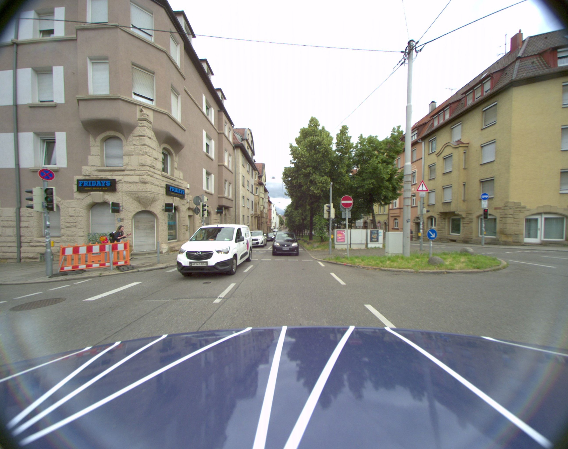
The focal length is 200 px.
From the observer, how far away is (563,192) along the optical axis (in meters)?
15.1

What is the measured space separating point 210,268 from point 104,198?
8.17 metres

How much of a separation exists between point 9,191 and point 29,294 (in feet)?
28.6

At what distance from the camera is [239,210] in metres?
29.7

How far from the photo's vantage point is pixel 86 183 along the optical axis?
32.5ft

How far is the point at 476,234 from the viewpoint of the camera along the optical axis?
751 inches

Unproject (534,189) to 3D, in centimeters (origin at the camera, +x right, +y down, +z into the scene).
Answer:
(1943, -290, 1557)

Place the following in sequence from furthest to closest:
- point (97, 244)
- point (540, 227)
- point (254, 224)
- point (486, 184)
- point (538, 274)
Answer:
point (254, 224) > point (486, 184) > point (540, 227) > point (97, 244) > point (538, 274)

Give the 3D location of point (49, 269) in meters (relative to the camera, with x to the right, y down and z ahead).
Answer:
(-10.73, 1.92, 9.08)

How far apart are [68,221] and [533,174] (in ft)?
102

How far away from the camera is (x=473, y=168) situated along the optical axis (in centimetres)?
1919

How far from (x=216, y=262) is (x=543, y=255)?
16.8 meters

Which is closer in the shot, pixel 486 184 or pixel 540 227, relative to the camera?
pixel 540 227

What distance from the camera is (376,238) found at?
49.3 feet

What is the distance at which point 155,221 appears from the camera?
10931mm

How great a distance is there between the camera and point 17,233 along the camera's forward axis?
10100 millimetres

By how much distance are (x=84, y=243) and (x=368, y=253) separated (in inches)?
639

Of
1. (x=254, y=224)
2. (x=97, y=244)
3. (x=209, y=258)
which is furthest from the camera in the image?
(x=254, y=224)

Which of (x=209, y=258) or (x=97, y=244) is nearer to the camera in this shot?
(x=209, y=258)

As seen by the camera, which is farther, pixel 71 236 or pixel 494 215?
pixel 494 215

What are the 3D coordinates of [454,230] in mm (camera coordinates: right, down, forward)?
(18998, 418, 22379)

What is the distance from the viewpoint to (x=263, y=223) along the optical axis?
5697cm

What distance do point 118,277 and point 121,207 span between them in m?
4.25
